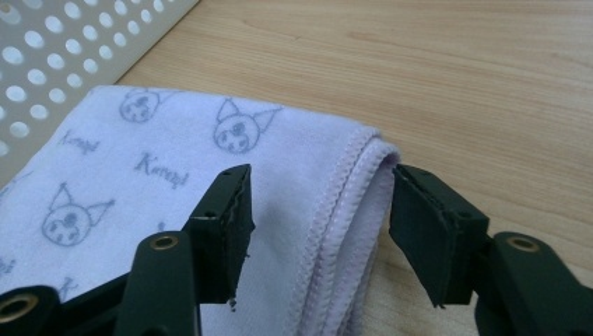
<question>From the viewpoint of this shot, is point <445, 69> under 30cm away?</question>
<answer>Yes.</answer>
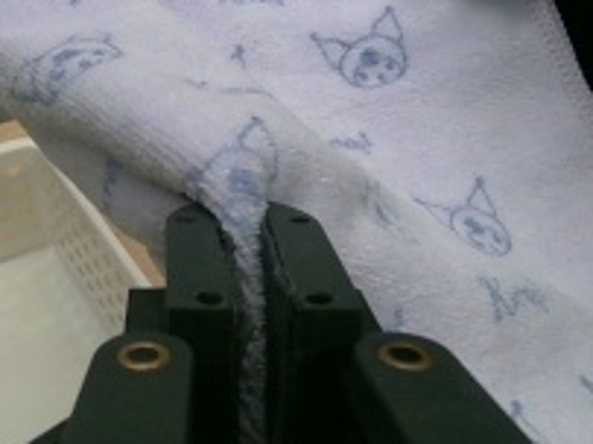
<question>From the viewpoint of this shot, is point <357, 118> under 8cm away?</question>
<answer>No.</answer>
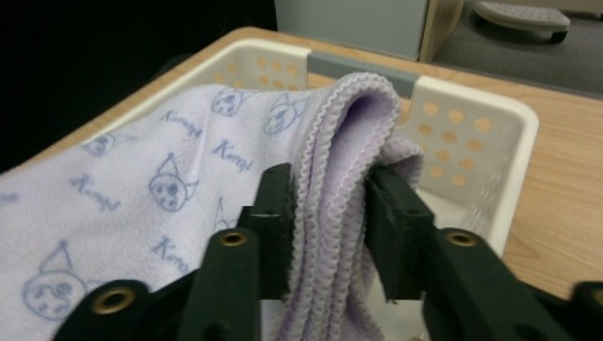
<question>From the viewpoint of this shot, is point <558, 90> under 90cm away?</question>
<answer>No.</answer>
